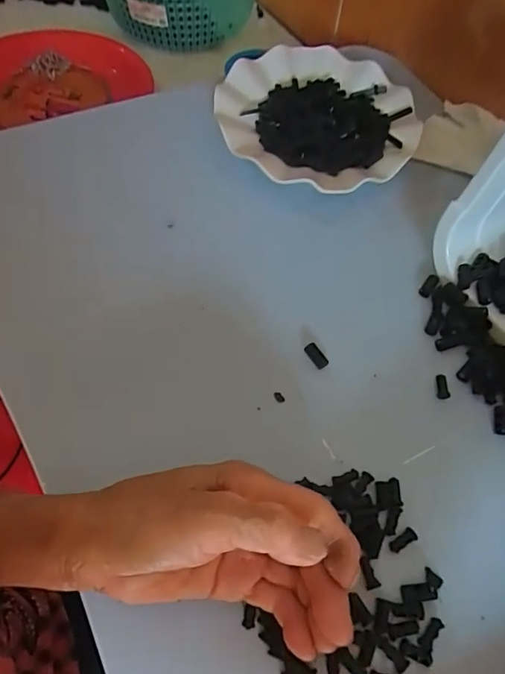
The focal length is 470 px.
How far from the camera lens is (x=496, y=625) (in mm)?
257

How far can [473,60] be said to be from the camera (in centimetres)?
50.0

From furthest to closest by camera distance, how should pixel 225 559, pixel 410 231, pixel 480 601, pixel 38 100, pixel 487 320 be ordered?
pixel 38 100
pixel 410 231
pixel 487 320
pixel 480 601
pixel 225 559

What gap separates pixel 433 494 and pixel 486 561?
0.144 feet

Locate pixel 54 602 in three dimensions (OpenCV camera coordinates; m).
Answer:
(-0.157, 0.211, 0.376)

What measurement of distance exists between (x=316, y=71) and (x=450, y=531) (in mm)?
404

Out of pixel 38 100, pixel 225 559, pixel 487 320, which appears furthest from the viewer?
pixel 38 100

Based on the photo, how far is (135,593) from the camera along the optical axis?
0.739ft

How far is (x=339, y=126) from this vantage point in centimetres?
40.7

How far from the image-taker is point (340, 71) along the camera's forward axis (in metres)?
0.447

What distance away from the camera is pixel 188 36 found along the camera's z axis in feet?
2.013

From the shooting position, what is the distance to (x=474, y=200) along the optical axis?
1.058ft

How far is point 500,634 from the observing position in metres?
0.255

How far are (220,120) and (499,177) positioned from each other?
9.29 inches

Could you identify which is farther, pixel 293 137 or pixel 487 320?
pixel 293 137

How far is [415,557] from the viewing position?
27.1 cm

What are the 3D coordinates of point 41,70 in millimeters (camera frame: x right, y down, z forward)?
(-268, -338, 602)

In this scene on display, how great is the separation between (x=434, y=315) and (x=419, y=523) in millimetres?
150

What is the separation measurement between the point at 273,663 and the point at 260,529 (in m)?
0.092

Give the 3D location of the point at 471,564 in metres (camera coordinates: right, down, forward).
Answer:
(0.125, 0.130, 0.272)

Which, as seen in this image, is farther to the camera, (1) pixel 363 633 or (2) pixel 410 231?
(2) pixel 410 231

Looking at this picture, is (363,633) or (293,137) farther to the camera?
(293,137)

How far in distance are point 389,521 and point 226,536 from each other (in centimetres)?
12.0
